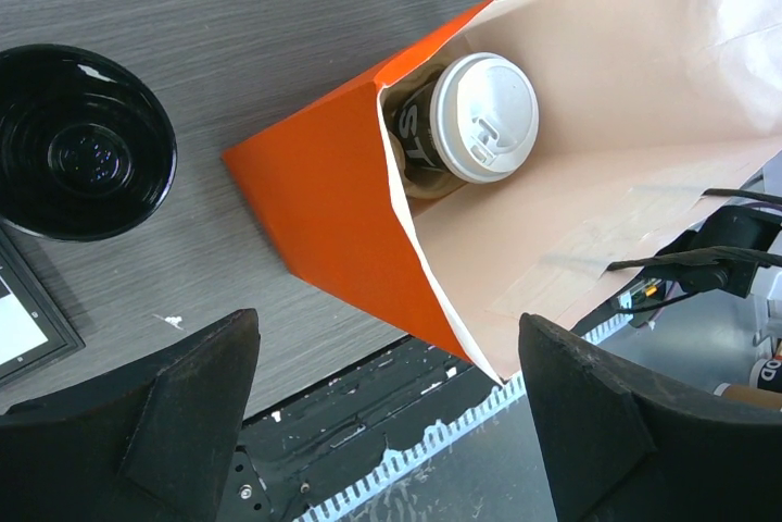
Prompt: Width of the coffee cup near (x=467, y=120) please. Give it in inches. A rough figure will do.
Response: 4 inches

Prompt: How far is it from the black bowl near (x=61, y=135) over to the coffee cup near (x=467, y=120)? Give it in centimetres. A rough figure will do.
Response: 26 centimetres

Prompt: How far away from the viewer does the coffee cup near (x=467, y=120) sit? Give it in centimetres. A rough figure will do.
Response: 32 centimetres

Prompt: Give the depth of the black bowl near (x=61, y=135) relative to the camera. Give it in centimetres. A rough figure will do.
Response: 29 centimetres

